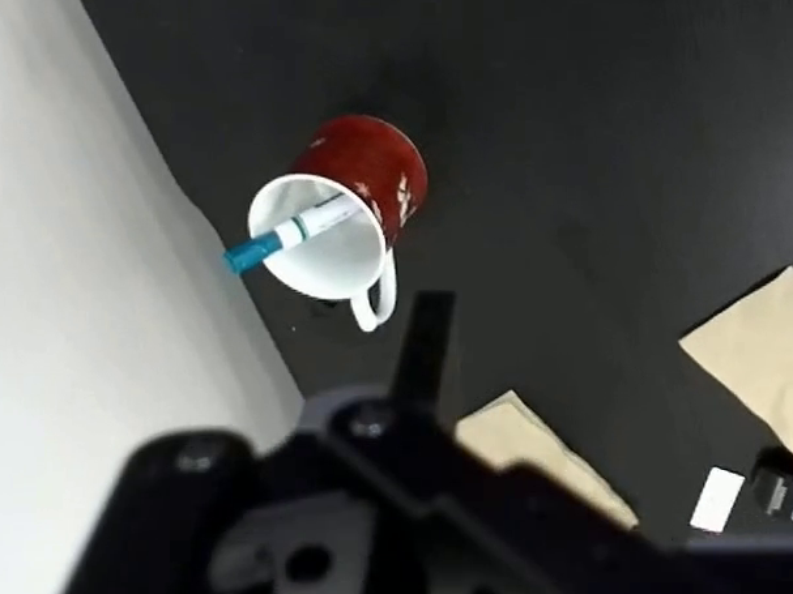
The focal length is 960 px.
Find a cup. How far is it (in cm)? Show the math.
Pixel: (359, 162)
Edges: (301, 293), (396, 128)
Size in the image = √((396 - 301)² + (293 - 128)²) = 190 px
Physical size ≈ 12.9 cm
Depth = focal length · physical size / size in the image = 960 · 12.9 / 190 = 65.2 cm
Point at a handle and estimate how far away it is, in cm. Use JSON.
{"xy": [371, 316], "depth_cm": 69.6}
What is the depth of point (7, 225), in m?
0.71
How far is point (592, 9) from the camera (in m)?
0.60
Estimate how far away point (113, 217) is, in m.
0.79
